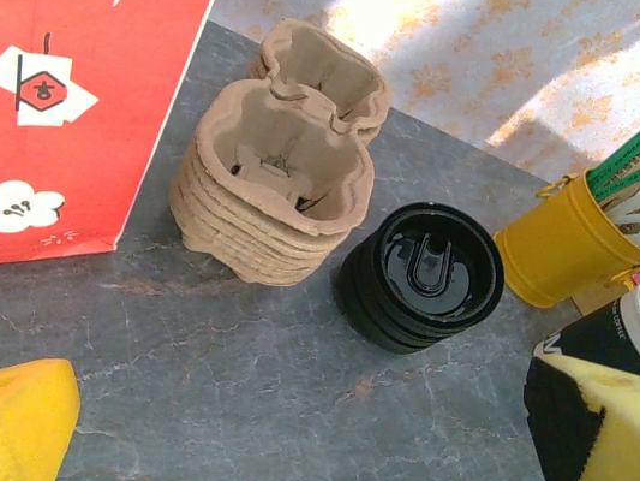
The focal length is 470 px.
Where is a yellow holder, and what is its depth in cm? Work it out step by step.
Location: (563, 248)
Opposite edges: (516, 293), (609, 220)
Apparent size = √((609 - 516)² + (293 - 220)²) = 118 px
True size ≈ 11.3 cm
Distance = focal length · true size / apparent size = 470 · 11.3 / 118 = 45.0 cm
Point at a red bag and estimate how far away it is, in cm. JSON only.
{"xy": [59, 24], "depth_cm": 15.7}
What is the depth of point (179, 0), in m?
0.164
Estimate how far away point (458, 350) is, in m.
0.390
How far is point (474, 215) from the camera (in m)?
0.518
